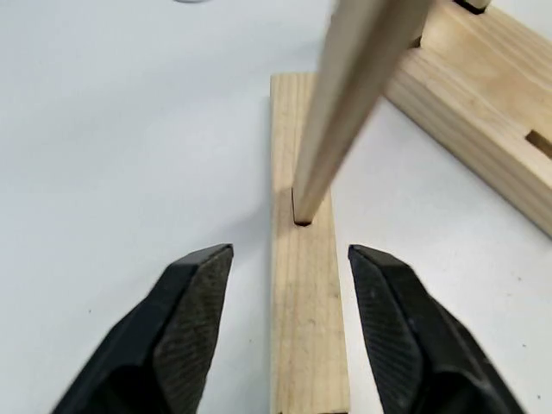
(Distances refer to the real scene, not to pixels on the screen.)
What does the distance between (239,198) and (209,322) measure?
0.364 ft

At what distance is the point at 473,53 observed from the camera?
0.205 meters

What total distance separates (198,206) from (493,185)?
205 mm

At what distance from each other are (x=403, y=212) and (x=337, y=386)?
0.394ft

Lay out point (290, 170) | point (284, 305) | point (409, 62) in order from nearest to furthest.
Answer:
1. point (284, 305)
2. point (290, 170)
3. point (409, 62)

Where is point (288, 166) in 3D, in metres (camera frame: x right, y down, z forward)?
(0.002, -0.037, 0.155)

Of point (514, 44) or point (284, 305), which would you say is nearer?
point (284, 305)

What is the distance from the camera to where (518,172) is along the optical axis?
0.550 ft

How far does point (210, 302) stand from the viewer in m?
0.078

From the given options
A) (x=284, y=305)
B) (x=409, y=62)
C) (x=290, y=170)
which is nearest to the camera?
(x=284, y=305)

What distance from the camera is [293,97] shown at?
17.1 centimetres

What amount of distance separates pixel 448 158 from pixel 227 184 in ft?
0.540

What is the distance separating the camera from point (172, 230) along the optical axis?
16.7 centimetres

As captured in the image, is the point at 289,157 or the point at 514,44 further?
the point at 514,44

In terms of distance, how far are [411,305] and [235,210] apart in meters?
0.132

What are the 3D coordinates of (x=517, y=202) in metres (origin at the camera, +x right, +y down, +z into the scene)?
(0.157, -0.017, 0.176)

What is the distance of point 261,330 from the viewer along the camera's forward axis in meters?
0.143

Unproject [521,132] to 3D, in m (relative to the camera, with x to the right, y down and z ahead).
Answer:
(0.158, -0.064, 0.174)

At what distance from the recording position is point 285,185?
0.149m

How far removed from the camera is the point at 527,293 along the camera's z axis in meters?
0.159

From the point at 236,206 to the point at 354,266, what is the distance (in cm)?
10.3

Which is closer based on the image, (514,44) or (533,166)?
(533,166)

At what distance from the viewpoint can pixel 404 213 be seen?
178 millimetres
